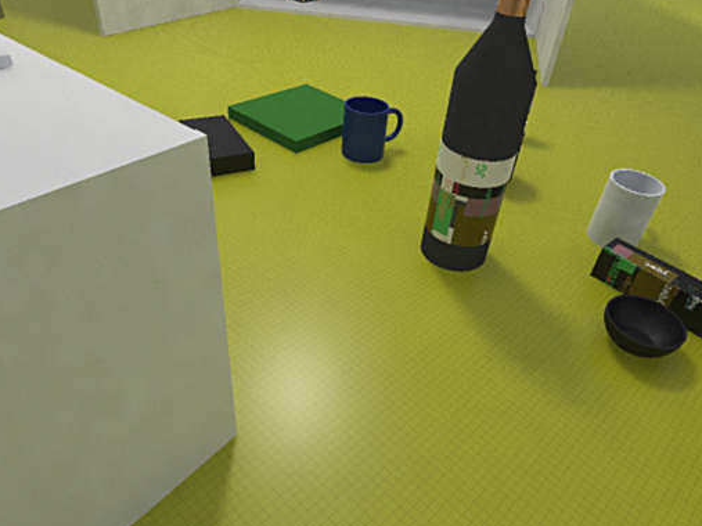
the box at pixel (223, 146) depth: 0.829 m
pixel (370, 108) z-depth: 0.901 m
camera range to the bottle at pixel (481, 139): 0.569 m
pixel (315, 104) / the bottle at pixel (481, 139) distance: 0.510 m
distance the box at pixel (223, 146) to pixel (601, 212): 0.561 m
distance camera to pixel (100, 128): 0.296 m
pixel (315, 104) depth estimate: 1.007 m
pixel (403, 71) minus pixel (195, 397) depth: 0.869 m
